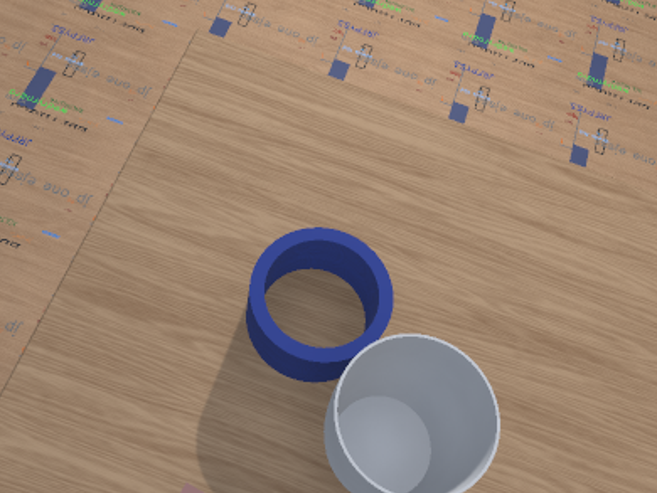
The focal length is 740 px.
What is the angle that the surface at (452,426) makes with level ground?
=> Approximately 81 deg
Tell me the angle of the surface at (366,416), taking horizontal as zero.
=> Approximately 0 deg
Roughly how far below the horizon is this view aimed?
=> Approximately 63 deg
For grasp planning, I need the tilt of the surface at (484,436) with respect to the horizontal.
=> Approximately 89 deg
